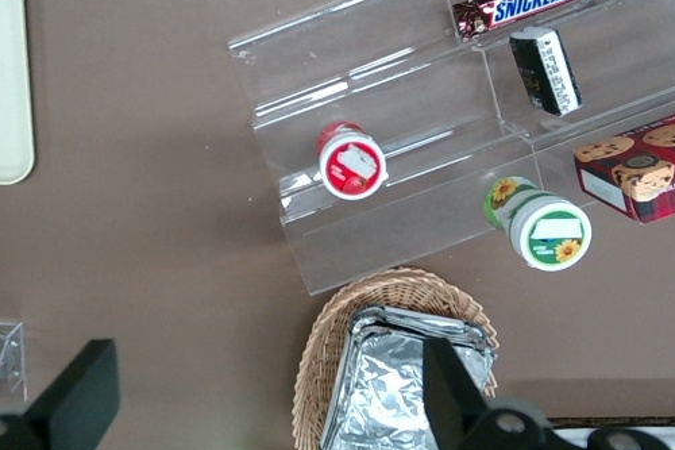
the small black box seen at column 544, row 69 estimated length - 8 cm
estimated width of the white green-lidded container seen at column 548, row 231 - 5 cm
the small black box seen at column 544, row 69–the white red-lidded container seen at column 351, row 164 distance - 18 cm
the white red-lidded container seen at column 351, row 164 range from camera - 41 cm
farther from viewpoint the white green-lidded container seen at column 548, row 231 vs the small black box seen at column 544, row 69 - the small black box
